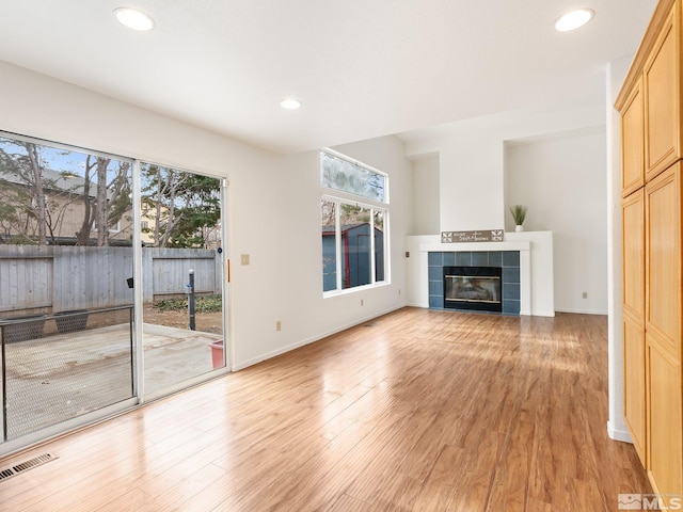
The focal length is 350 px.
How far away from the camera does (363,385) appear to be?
320 cm

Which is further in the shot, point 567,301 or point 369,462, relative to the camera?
point 567,301

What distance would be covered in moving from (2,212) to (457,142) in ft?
22.8

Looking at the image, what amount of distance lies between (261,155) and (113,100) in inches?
62.6

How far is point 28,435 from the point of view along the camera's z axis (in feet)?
7.34

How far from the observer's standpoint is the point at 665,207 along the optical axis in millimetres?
1389

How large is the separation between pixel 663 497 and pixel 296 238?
152 inches

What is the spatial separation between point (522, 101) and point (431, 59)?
1144 mm

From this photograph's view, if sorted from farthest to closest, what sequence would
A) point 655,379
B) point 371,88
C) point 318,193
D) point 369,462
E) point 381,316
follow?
point 381,316
point 318,193
point 371,88
point 369,462
point 655,379

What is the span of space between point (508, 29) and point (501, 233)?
17.4 ft

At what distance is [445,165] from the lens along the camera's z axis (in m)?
7.18

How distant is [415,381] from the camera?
130 inches

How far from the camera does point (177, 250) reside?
3186mm

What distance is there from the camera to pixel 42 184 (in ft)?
7.77

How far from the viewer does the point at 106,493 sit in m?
1.79

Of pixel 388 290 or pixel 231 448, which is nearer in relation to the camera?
pixel 231 448

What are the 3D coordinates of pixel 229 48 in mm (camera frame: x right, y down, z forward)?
(-641, -1194, 1992)

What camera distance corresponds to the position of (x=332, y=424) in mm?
2494

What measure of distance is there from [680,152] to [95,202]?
11.1ft

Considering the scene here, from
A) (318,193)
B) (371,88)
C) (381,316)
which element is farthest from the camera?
(381,316)

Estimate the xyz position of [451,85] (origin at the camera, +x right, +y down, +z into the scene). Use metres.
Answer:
(0.80, -1.24, 2.51)

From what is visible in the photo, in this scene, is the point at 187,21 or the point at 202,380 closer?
the point at 187,21

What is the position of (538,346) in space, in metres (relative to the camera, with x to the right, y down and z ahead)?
(2.49, 1.14, 4.38)
